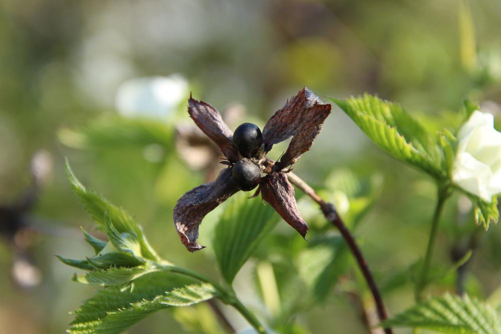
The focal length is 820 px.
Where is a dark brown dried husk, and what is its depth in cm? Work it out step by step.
Position in the image: (201, 207)
Endpoints: (179, 236), (230, 168)
Apparent span = √((230 - 179)² + (236 - 168)²) = 85 px
Actual span ≈ 1.7 cm
Depth = focal length × actual span / apparent span = 820 × 1.7 / 85 = 16.4 cm
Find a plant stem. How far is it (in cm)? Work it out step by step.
Position in the image: (431, 242)
Endpoints: (417, 301), (445, 186)
Apparent span = √((445 - 417)² + (301 - 186)²) = 118 px
Actual span ≈ 2.8 cm
Depth = focal length × actual span / apparent span = 820 × 2.8 / 118 = 19.5 cm
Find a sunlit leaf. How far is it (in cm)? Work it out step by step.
Position in the image: (394, 131)
Endpoints: (331, 99), (443, 173)
Apparent span = √((443 - 331)² + (173 - 99)²) = 134 px
Actual span ≈ 3.1 cm
Depth = focal length × actual span / apparent span = 820 × 3.1 / 134 = 19.0 cm
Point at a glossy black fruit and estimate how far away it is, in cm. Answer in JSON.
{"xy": [247, 139], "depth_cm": 16.3}
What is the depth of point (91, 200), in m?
0.178
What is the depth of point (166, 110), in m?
0.277
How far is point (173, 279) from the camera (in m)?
0.187
